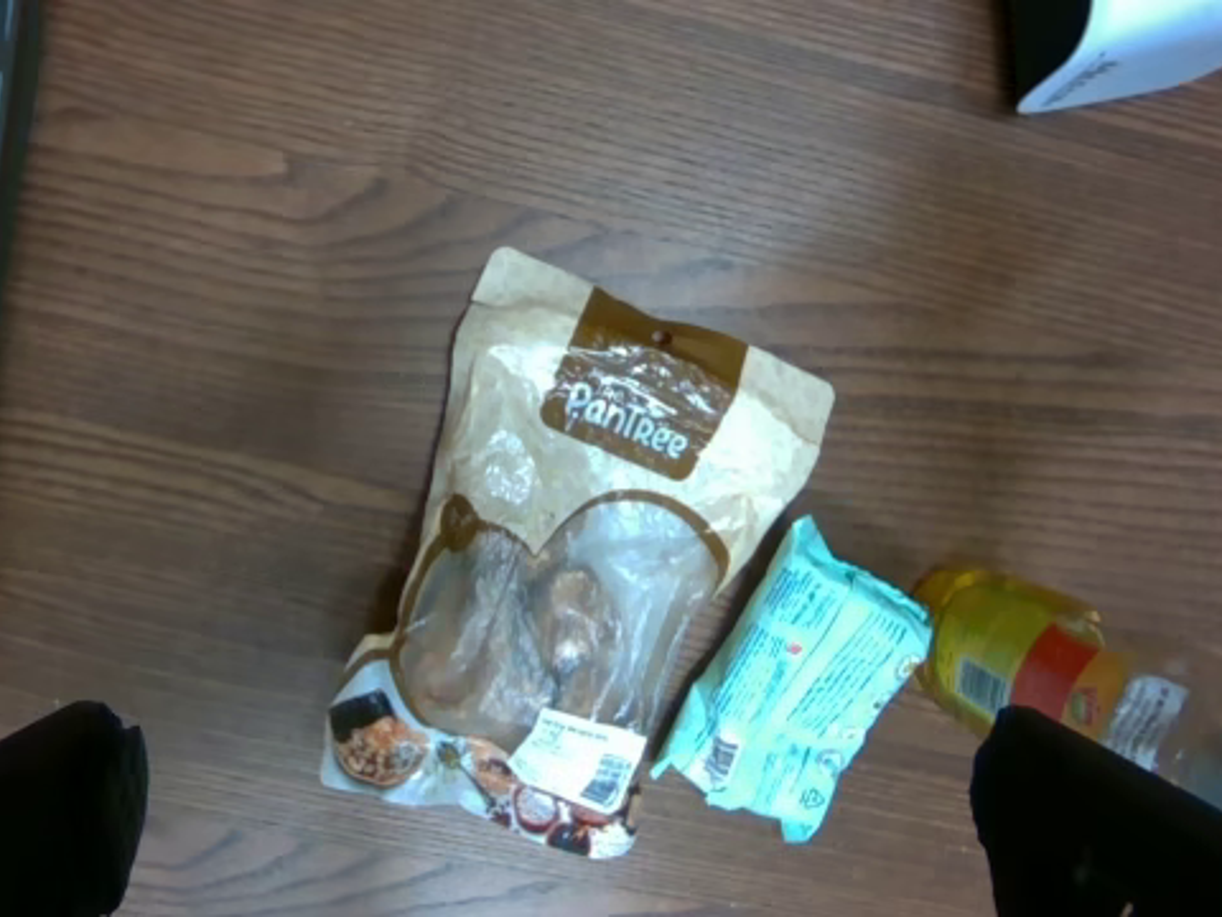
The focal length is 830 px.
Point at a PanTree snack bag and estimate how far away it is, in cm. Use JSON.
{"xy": [632, 429], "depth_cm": 33.1}
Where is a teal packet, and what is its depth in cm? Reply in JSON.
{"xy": [823, 650], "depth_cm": 33.6}
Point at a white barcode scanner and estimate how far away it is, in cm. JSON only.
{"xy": [1101, 49], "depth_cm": 29.5}
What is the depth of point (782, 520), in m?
0.361
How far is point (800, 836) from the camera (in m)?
0.359
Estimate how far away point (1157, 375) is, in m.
0.365
